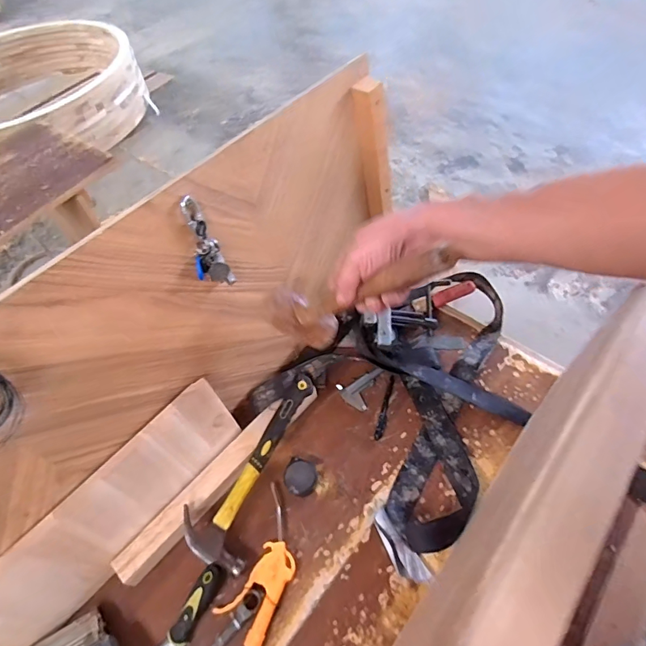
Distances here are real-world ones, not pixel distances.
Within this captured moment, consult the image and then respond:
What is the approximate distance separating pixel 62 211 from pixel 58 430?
47.35 inches

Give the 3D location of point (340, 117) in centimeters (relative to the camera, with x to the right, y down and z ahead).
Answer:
(2.5, -30.0, 62.2)

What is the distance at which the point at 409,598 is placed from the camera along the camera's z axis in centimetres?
62.4

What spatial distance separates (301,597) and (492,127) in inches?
100.17

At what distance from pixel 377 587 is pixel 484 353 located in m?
0.453

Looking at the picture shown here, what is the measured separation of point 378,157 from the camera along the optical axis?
722 mm

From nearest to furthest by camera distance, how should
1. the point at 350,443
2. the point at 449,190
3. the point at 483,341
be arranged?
the point at 350,443, the point at 483,341, the point at 449,190

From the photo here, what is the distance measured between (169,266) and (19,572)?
44.4 centimetres

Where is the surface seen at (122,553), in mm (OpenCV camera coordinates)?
(-309, 355, 656)

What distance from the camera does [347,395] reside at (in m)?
0.816

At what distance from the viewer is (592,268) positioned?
1.125 feet

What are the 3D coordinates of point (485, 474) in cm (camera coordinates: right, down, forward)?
(27.5, 25.7, 72.1)

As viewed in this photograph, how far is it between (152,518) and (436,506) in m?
0.457

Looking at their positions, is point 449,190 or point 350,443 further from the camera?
point 449,190

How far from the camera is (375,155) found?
720 mm

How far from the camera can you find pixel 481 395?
30.87 inches

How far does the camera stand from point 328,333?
62.2 centimetres

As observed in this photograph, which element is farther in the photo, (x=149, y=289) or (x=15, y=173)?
(x=15, y=173)

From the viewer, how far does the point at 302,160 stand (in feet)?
2.009

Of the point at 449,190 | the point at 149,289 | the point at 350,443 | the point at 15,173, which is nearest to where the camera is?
the point at 149,289

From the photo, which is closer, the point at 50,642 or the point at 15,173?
the point at 50,642

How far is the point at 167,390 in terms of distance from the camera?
62.0 cm

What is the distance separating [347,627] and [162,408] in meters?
0.412
